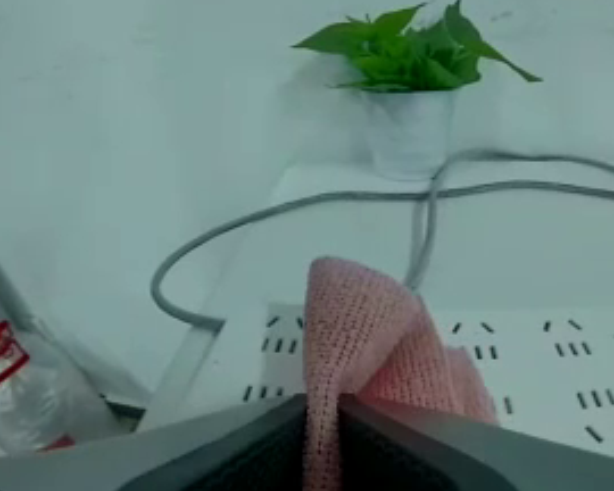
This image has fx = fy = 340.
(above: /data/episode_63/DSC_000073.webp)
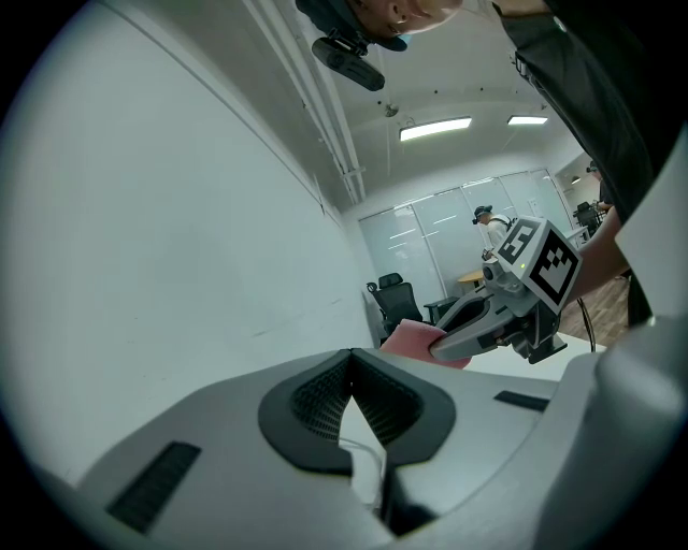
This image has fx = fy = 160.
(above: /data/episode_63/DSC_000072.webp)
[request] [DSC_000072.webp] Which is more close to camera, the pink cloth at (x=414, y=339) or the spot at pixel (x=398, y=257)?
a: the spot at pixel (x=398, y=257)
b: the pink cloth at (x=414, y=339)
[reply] b
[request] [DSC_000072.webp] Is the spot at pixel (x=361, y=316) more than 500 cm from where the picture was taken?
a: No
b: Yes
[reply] a
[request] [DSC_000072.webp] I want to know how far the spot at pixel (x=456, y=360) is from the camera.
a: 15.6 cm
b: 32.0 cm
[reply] a
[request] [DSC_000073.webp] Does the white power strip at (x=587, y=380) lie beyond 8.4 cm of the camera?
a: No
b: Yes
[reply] b
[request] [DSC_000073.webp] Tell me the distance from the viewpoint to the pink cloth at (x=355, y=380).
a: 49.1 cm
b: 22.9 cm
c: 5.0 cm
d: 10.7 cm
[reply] d
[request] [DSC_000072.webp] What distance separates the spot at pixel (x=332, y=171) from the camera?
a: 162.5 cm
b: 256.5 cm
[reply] b
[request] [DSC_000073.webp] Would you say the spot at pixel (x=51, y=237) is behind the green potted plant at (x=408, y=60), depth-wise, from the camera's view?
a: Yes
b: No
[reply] a
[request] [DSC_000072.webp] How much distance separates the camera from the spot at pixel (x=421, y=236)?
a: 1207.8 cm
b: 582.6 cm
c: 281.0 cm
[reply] c
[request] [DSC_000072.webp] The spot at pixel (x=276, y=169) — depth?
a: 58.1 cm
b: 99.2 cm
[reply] b
